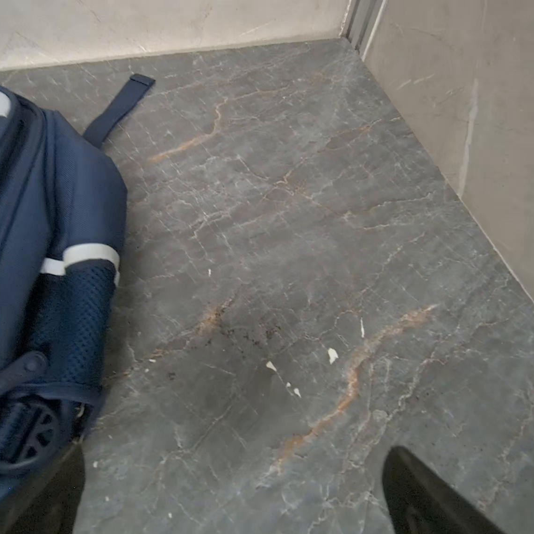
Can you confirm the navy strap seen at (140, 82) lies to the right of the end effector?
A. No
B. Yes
A
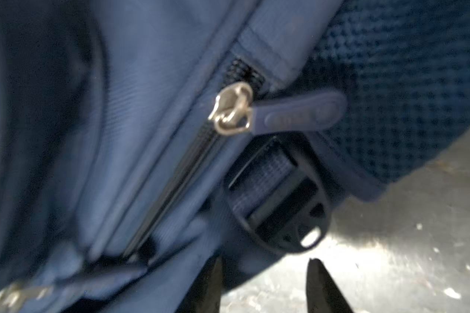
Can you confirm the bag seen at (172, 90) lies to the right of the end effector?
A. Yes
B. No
B
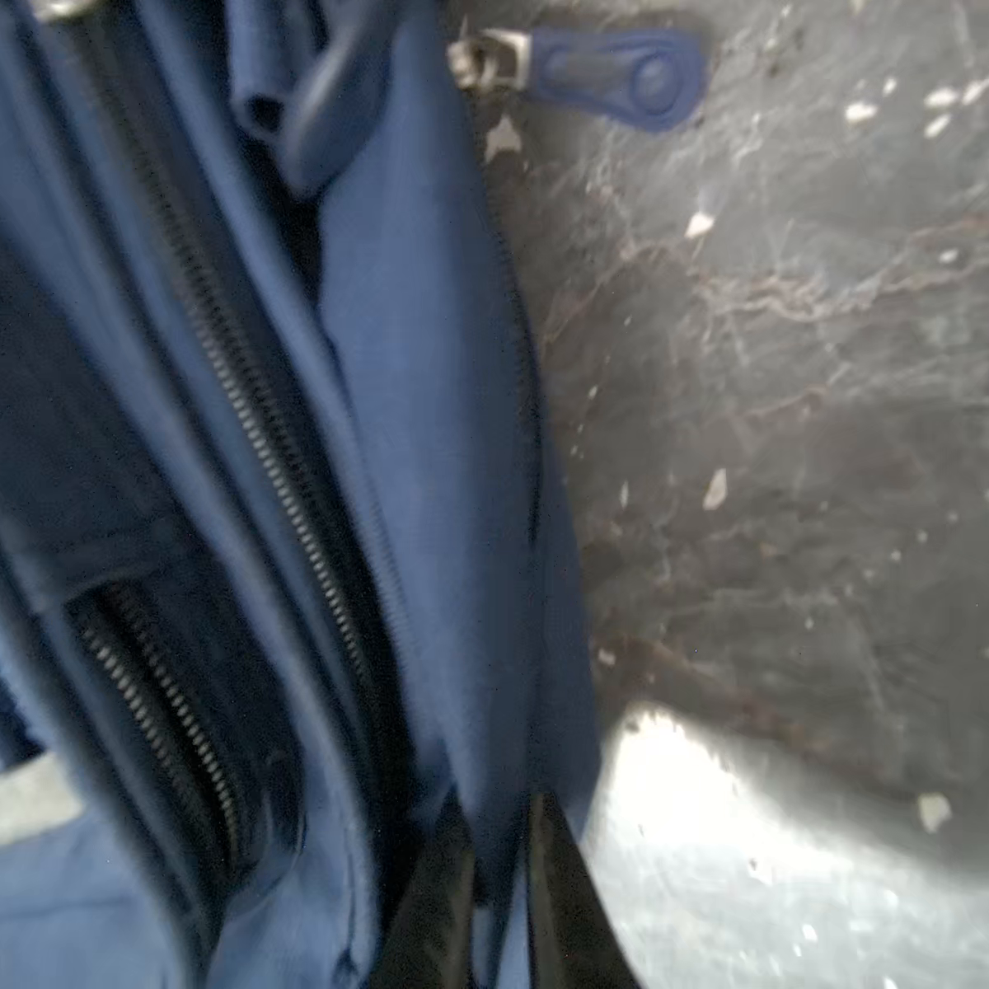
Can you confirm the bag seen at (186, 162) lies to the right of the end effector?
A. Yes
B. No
B
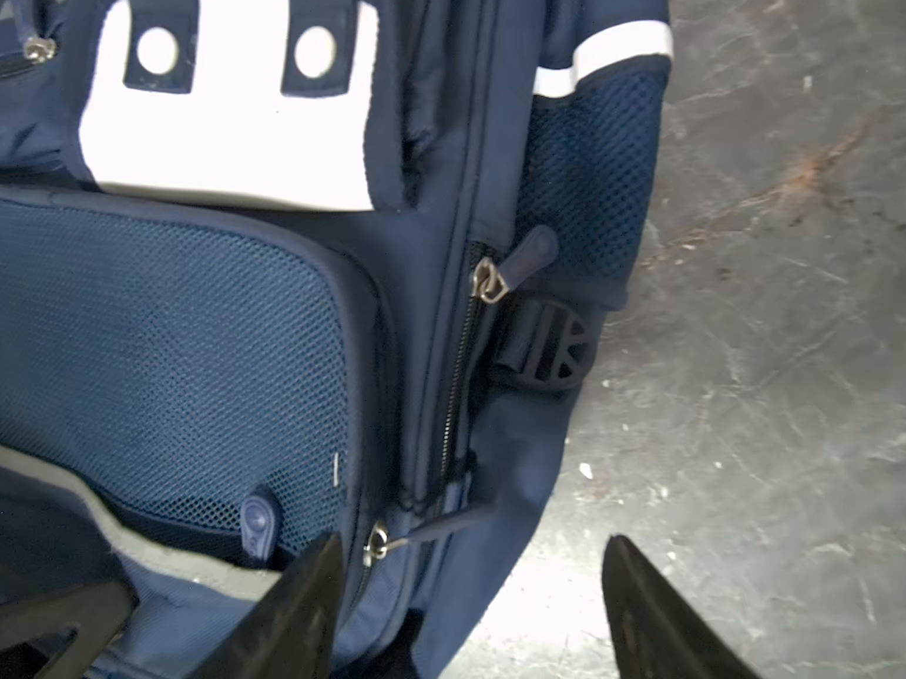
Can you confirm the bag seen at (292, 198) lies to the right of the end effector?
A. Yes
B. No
B
